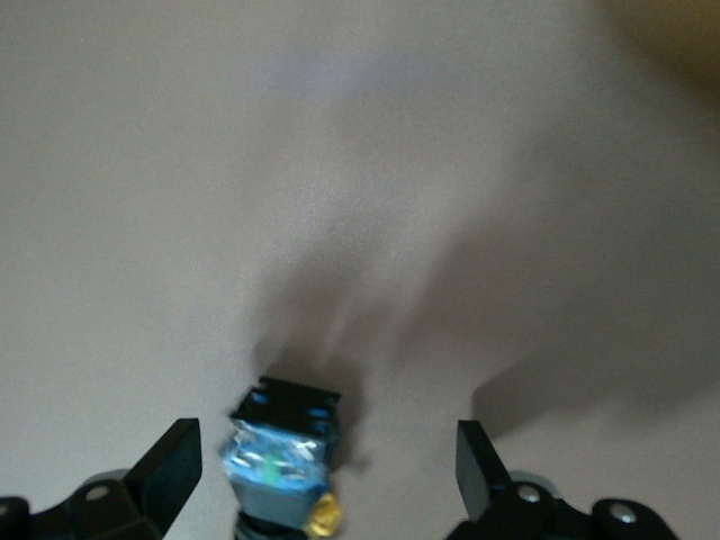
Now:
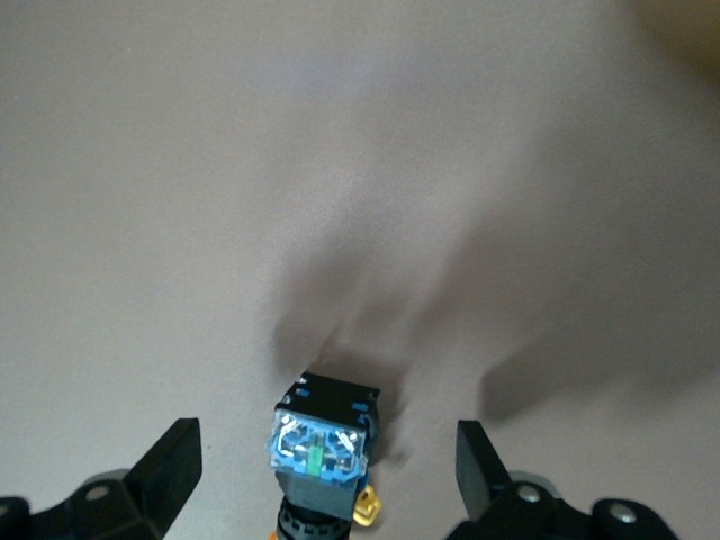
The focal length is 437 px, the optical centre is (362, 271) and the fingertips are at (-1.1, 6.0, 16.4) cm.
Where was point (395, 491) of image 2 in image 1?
[359, 499]
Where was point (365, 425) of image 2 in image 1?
[324, 432]
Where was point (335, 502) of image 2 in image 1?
[291, 512]
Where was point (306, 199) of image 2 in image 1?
[289, 202]
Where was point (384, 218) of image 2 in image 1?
[368, 223]
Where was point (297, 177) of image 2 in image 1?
[280, 179]
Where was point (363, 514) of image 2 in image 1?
[322, 524]
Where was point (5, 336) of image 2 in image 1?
out of view
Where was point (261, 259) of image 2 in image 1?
[243, 262]
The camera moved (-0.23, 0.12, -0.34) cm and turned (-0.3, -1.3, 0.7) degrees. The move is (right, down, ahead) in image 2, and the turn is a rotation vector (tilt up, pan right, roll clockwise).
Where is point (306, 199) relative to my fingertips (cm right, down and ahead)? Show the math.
Match in image 1: (289, 202)
Lens distortion: small
Without the rotation = (289, 202) rotated by (0.3, 1.3, -0.7) degrees = (298, 201)
Parallax in x = 298 - 306 = -8 px, too small to triangulate
Depth ≈ 15.6 cm
Right of the camera = (x - centre x) * depth / focal length = (306 - 362) * 15.6 / 437 = -2.0 cm
Down from the camera = (y - centre y) * depth / focal length = (199 - 271) * 15.6 / 437 = -2.6 cm
From the fingertips = (right, down, depth) - fingertips = (-2.0, -2.6, 15.6) - (-1.1, 6.0, 16.4) = (-0.9, -8.6, -0.8) cm
Between the fingers? no
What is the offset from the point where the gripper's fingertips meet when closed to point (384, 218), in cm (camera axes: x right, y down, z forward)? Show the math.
Match in image 1: (368, 223)
Lens distortion: small
Without the rotation = (368, 223) rotated by (0.3, 1.3, -0.7) degrees = (377, 221)
Parallax in x = 377 - 384 = -7 px, too small to triangulate
Depth ≈ 15.1 cm
Right of the camera = (x - centre x) * depth / focal length = (384 - 362) * 15.1 / 437 = 0.8 cm
Down from the camera = (y - centre y) * depth / focal length = (218 - 271) * 15.1 / 437 = -1.8 cm
From the fingertips = (right, down, depth) - fingertips = (0.8, -1.8, 15.1) - (-1.1, 6.0, 16.4) = (1.9, -7.8, -1.3) cm
Between the fingers? no
